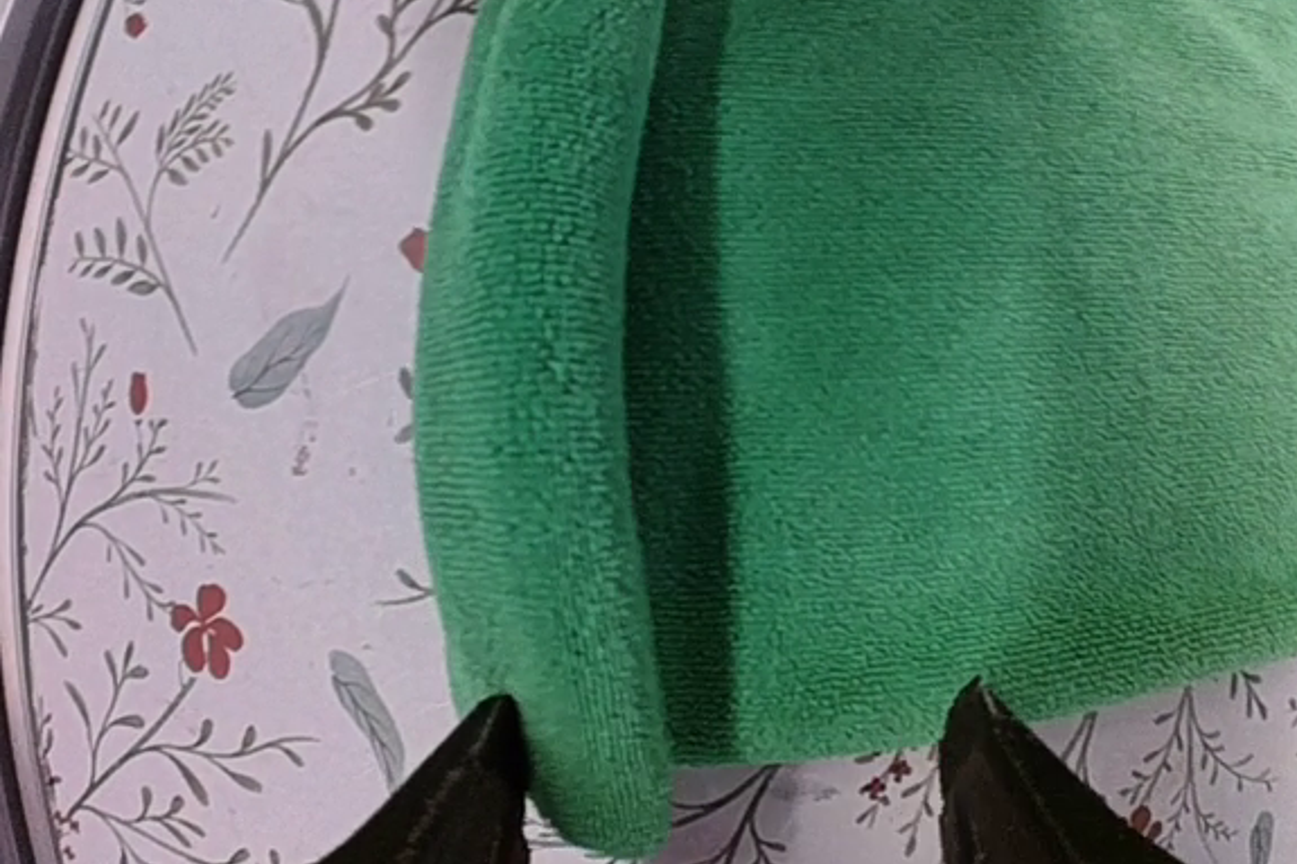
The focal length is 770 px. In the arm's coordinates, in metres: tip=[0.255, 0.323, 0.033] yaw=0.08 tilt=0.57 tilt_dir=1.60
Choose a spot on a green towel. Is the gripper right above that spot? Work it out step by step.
Green towel: at (934, 289)
Going straight down, the gripper lands at: (732, 708)
Gap right in the picture: about 0.031 m
Gap up in the picture: about 0.062 m
Picture right, in the arm's axes = (cos(yaw), sin(yaw)) = (cos(0.08), sin(0.08)) = (0.997, 0.080)
Picture up, in the arm's axes = (-sin(yaw), cos(yaw)) = (-0.080, 0.997)
Move = gap right * picture right + gap up * picture up = 0.031 * (0.997, 0.080) + 0.062 * (-0.080, 0.997) = (0.026, 0.064) m
Goal = tip + move = (0.255, 0.323) + (0.026, 0.064) = (0.281, 0.387) m
Length of the move = sqrt(0.026^2 + 0.064^2) = 0.069 m
Lined up (within 0.02 m)? 0.069 >= 0.02, so no
